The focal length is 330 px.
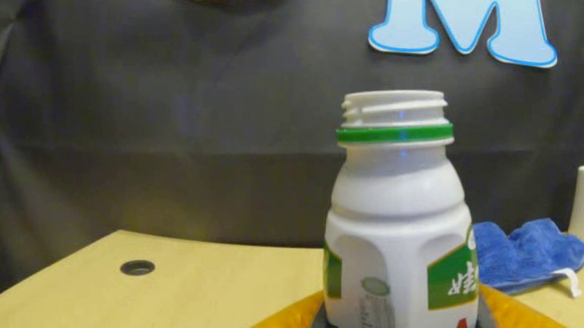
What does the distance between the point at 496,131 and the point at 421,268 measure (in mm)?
524

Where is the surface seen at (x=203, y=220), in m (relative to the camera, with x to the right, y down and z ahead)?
(-0.167, 0.113, 0.564)

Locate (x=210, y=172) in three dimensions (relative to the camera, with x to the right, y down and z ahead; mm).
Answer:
(-142, 16, 541)

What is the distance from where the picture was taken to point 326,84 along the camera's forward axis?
498 millimetres

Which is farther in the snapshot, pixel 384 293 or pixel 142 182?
pixel 142 182

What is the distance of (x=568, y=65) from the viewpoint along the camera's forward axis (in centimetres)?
44.7

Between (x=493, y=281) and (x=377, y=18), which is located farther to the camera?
(x=377, y=18)

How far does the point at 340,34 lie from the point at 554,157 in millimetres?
503

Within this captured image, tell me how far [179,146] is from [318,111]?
0.821 feet

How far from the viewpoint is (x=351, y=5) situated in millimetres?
476

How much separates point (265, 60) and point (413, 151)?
0.461 metres

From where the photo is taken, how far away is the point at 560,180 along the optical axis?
1.602ft

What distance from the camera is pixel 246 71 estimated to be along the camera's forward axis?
1.666ft

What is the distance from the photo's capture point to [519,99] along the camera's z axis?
18.56 inches

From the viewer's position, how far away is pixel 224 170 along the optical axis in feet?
1.763

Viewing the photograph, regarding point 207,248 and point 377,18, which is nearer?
point 377,18

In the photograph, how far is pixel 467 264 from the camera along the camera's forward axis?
86mm
